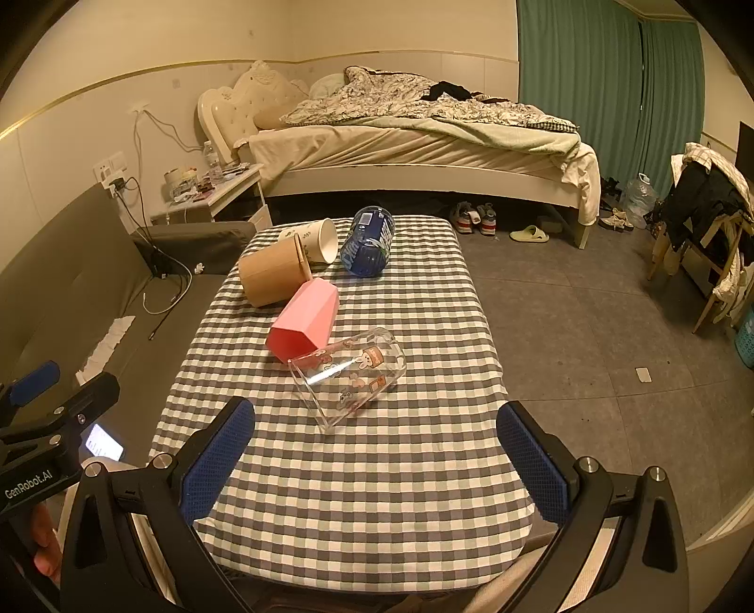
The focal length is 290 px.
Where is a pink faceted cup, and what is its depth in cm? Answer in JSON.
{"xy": [307, 321], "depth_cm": 28.6}
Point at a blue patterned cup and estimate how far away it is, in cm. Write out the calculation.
Position in the image: (369, 242)
Opposite edges: (348, 233), (390, 250)
Span in pixels = √((390 - 348)² + (250 - 233)²) = 45 px
Actual span ≈ 6.5 cm
Distance from the camera = focal length × actual span / span in pixels = 290 × 6.5 / 45 = 41.9 cm
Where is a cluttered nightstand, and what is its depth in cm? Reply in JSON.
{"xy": [217, 188], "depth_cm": 99.0}
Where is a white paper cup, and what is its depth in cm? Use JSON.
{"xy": [316, 240], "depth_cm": 40.6}
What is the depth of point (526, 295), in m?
1.107
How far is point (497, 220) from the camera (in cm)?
154.9
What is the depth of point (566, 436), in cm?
67.6
